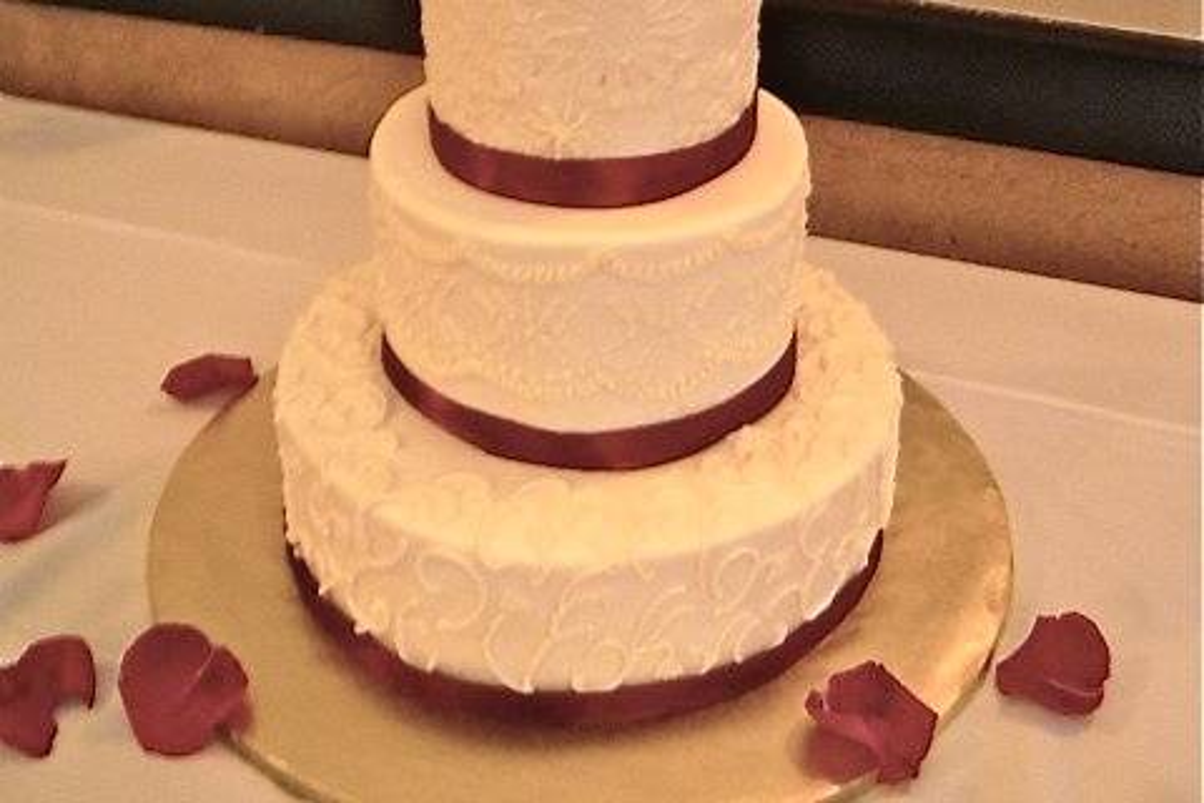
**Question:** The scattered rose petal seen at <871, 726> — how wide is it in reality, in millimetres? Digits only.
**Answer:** 55

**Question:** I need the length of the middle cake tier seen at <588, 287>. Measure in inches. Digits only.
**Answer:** 7.7

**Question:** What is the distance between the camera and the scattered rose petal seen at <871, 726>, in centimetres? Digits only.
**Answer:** 137.4

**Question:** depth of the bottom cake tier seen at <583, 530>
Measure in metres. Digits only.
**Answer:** 1.329

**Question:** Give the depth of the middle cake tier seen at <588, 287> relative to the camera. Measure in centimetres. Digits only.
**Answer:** 130.5

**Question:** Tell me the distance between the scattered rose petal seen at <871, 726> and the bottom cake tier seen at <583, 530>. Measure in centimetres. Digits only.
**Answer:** 17.6

